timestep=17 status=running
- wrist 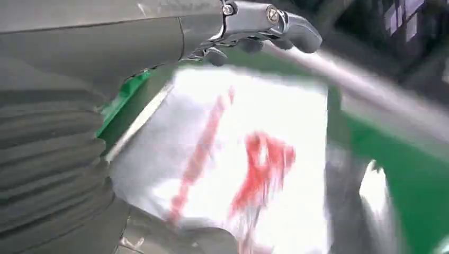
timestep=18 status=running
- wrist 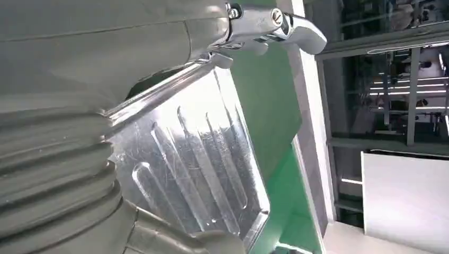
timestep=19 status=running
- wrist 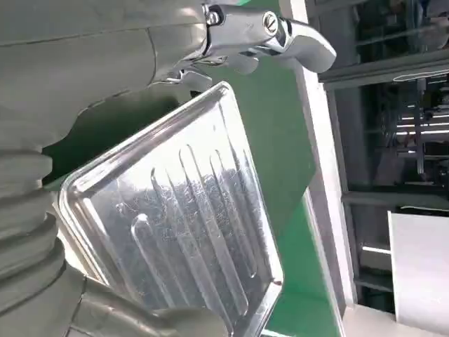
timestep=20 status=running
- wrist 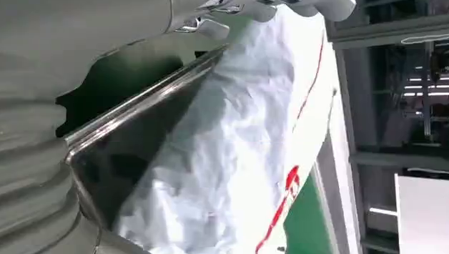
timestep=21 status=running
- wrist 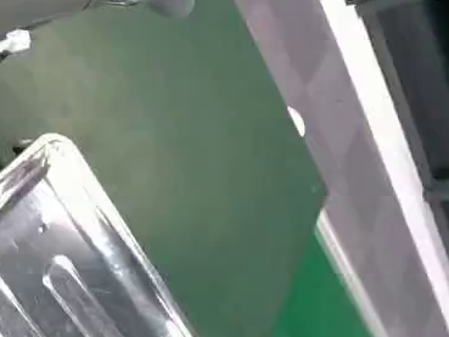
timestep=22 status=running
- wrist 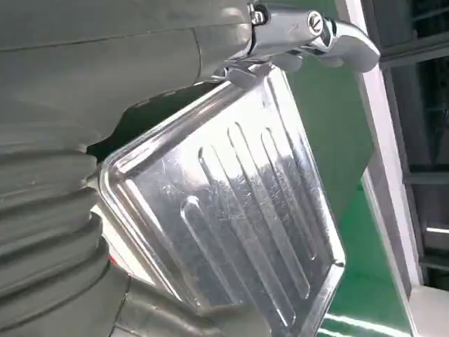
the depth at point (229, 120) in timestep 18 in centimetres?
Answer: 34.9 centimeters.
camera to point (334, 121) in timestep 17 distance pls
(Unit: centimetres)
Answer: 56.1 centimeters.
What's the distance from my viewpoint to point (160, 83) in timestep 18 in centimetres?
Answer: 24.9 centimeters.
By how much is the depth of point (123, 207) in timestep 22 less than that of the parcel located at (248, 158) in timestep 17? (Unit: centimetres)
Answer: 6.5 centimeters.
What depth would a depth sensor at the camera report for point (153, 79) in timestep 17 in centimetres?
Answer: 30.9 centimeters.
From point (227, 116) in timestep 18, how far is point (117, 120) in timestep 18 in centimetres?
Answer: 16.9 centimeters.
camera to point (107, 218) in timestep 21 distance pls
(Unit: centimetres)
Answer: 34.3 centimeters.
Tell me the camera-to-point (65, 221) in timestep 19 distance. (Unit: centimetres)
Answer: 19.8 centimeters.
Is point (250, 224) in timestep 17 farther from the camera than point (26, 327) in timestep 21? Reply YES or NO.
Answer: NO.
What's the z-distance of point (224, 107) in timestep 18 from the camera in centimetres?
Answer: 33.8 centimeters.
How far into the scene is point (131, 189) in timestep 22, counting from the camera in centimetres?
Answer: 21.3 centimeters.
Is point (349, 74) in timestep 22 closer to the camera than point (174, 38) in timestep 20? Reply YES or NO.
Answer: NO.
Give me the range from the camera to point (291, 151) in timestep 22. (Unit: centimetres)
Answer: 35.3 centimeters.
